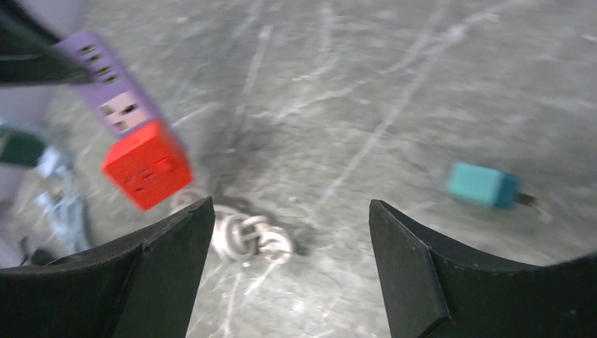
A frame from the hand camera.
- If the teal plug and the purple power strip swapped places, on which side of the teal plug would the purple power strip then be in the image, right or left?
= right
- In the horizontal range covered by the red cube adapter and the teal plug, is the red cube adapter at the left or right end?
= left
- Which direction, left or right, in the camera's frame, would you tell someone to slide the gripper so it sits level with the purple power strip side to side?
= left
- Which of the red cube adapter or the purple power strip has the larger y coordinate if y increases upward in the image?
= the purple power strip
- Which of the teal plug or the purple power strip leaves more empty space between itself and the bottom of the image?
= the purple power strip
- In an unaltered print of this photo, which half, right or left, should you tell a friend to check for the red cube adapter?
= left
